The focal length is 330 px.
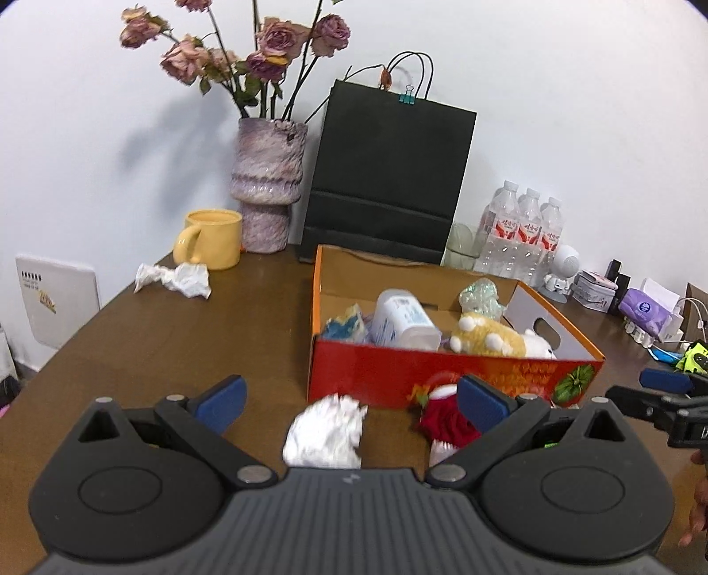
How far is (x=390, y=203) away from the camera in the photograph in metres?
0.552

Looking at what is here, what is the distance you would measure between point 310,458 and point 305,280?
1.136ft

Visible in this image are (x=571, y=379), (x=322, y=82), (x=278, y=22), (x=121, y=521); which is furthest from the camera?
(x=322, y=82)

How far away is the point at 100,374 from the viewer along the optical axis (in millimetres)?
238

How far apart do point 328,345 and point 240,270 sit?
314 mm

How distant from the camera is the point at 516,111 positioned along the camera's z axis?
57.2 cm

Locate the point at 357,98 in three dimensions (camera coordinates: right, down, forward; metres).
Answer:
(0.009, -0.330, 0.482)

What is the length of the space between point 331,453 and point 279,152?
0.467 metres

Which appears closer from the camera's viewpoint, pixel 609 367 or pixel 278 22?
pixel 278 22

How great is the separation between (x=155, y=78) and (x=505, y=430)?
0.826 meters

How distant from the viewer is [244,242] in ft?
1.886

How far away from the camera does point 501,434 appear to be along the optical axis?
73 millimetres

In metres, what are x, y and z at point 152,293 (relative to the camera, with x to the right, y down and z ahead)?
(-0.266, -0.004, 0.386)

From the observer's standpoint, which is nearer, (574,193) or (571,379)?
(571,379)

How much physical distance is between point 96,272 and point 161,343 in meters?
0.637

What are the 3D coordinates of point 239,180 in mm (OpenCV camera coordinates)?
(-192, -199, 520)

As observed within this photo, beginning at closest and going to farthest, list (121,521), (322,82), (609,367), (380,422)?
(121,521)
(380,422)
(609,367)
(322,82)

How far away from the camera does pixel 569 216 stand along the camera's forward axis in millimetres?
676

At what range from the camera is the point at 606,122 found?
1.849 ft

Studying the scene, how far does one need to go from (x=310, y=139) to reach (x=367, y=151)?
0.139 metres

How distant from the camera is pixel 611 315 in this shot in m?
0.694

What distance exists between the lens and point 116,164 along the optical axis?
1.925 ft

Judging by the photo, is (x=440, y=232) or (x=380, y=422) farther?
(x=440, y=232)
